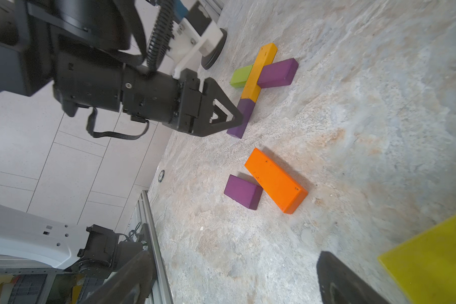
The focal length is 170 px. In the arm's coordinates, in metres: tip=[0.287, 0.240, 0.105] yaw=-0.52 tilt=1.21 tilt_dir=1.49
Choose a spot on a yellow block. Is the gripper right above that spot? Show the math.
Yellow block: at (264, 59)
Going straight down, the gripper lands at: (316, 264)
Gap right in the image ≈ -0.008 m
Gap up in the image ≈ 0.274 m
Image right, in the arm's axes = (cos(yaw), sin(yaw)) = (cos(-0.52), sin(-0.52)) = (0.868, -0.497)
Image up, in the arm's axes = (-sin(yaw), cos(yaw)) = (0.497, 0.868)
Move = gap right × image right + gap up × image up = -0.008 × (0.868, -0.497) + 0.274 × (0.497, 0.868) = (0.129, 0.242) m
Target = tip + move = (0.287, 0.240) + (0.129, 0.242) = (0.416, 0.482) m
Distance to move = √(0.129² + 0.242²) = 0.274 m
Lined up (within 0.02 m)? 0.274 ≥ 0.02, so no
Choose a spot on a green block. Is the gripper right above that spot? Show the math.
Green block: at (240, 74)
Going straight down, the gripper lands at: (316, 264)
Gap right in the image ≈ -0.064 m
Gap up in the image ≈ 0.300 m
Image right, in the arm's axes = (cos(yaw), sin(yaw)) = (cos(-0.52), sin(-0.52)) = (0.868, -0.497)
Image up, in the arm's axes = (-sin(yaw), cos(yaw)) = (0.497, 0.868)
Move = gap right × image right + gap up × image up = -0.064 × (0.868, -0.497) + 0.300 × (0.497, 0.868) = (0.094, 0.292) m
Target = tip + move = (0.287, 0.240) + (0.094, 0.292) = (0.381, 0.532) m
Distance to move = √(0.094² + 0.292²) = 0.307 m
Lined up (within 0.02 m)? 0.307 ≥ 0.02, so no
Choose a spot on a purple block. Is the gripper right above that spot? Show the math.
Purple block: at (244, 191)
Going straight down, the gripper lands at: (316, 264)
Gap right in the image ≈ -0.071 m
Gap up in the image ≈ 0.079 m
Image right, in the arm's axes = (cos(yaw), sin(yaw)) = (cos(-0.52), sin(-0.52)) = (0.868, -0.497)
Image up, in the arm's axes = (-sin(yaw), cos(yaw)) = (0.497, 0.868)
Move = gap right × image right + gap up × image up = -0.071 × (0.868, -0.497) + 0.079 × (0.497, 0.868) = (-0.022, 0.104) m
Target = tip + move = (0.287, 0.240) + (-0.022, 0.104) = (0.265, 0.344) m
Distance to move = √((-0.022)² + 0.104²) = 0.106 m
Lined up (within 0.02 m)? 0.106 ≥ 0.02, so no
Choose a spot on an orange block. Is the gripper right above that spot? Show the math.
Orange block: at (284, 190)
Going straight down, the gripper lands at: (316, 264)
Gap right in the image ≈ -0.011 m
Gap up in the image ≈ 0.063 m
Image right, in the arm's axes = (cos(yaw), sin(yaw)) = (cos(-0.52), sin(-0.52)) = (0.868, -0.497)
Image up, in the arm's axes = (-sin(yaw), cos(yaw)) = (0.497, 0.868)
Move = gap right × image right + gap up × image up = -0.011 × (0.868, -0.497) + 0.063 × (0.497, 0.868) = (0.022, 0.060) m
Target = tip + move = (0.287, 0.240) + (0.022, 0.060) = (0.309, 0.300) m
Distance to move = √(0.022² + 0.060²) = 0.064 m
Lined up (within 0.02 m)? 0.064 ≥ 0.02, so no
